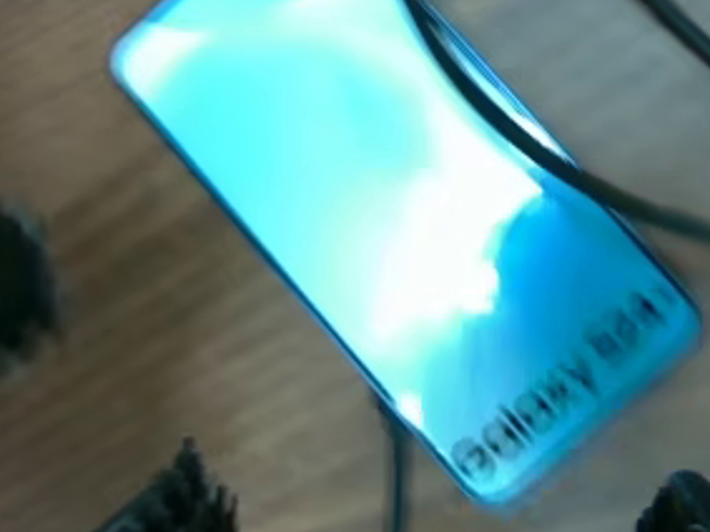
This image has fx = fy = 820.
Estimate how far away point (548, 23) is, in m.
0.214
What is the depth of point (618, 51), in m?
0.211
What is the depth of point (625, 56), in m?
0.211
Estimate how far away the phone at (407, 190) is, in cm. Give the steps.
Actual size ≈ 6.6 cm
Edges: (296, 293), (483, 122)
Size in pixels = √((483 − 296)² + (293 − 122)²) = 253 px
Distance = focal length × actual size / size in pixels = 820 × 6.6 / 253 = 21.4 cm
